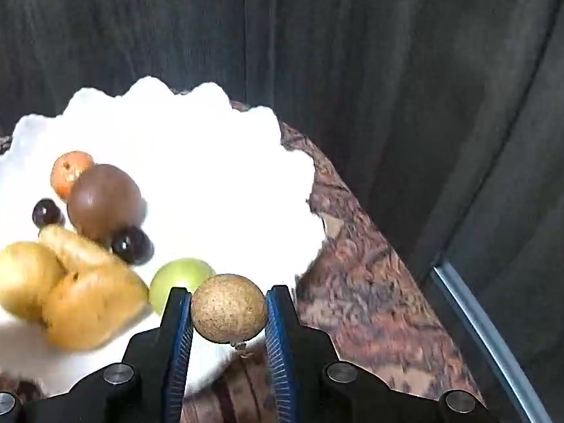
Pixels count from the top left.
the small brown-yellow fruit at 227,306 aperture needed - 2 centimeters
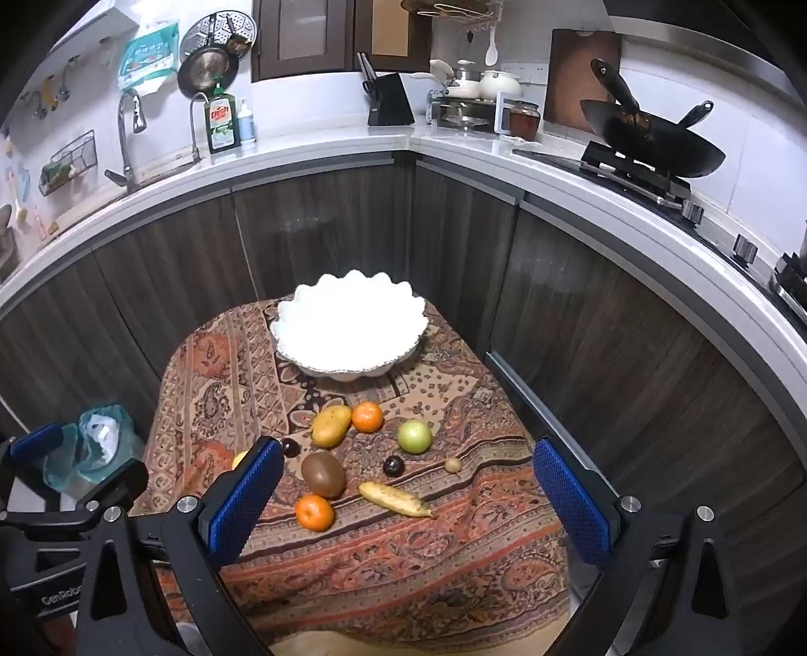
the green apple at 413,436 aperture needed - 5 centimeters
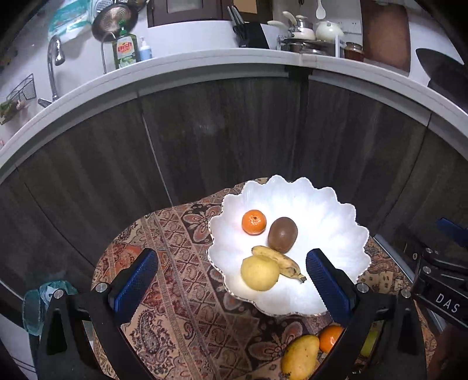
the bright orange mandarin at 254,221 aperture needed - 5 centimeters
